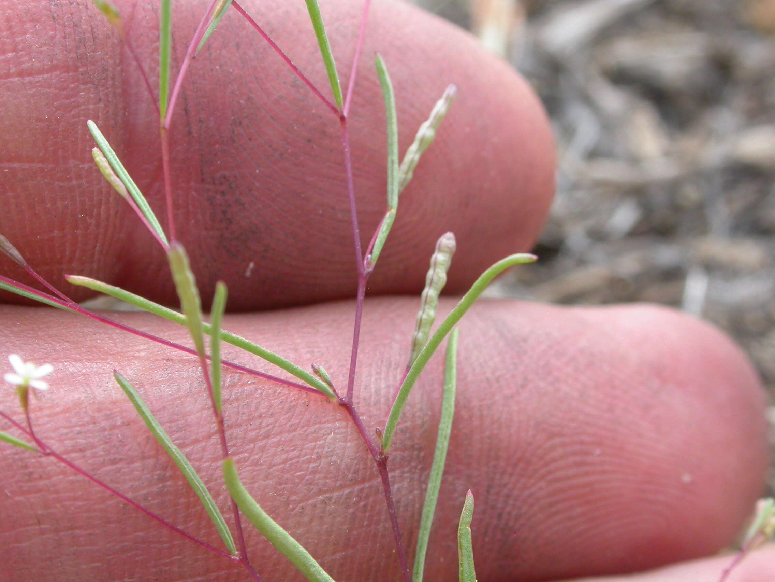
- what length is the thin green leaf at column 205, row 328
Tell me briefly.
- Best guess, 1.8 cm.
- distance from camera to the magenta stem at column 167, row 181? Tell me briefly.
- Somewhere near 6.2 cm.
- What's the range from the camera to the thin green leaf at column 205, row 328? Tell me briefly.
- Close to 6.4 cm.
